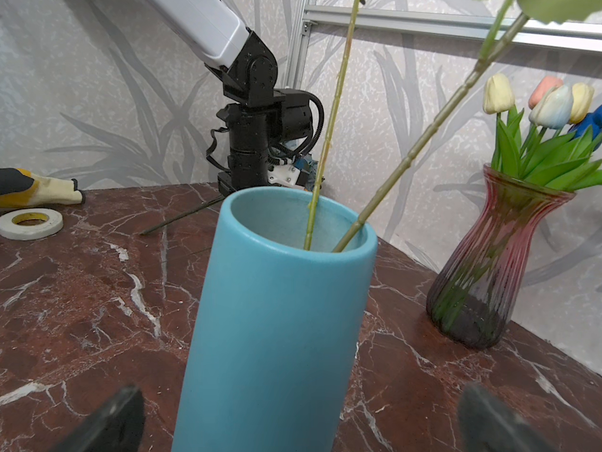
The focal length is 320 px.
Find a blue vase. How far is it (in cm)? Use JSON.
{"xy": [282, 307], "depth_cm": 11.8}
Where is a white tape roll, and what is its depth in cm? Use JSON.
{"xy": [50, 218], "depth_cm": 47.4}
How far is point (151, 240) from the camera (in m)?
0.495
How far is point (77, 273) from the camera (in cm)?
40.1
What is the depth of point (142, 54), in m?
0.641
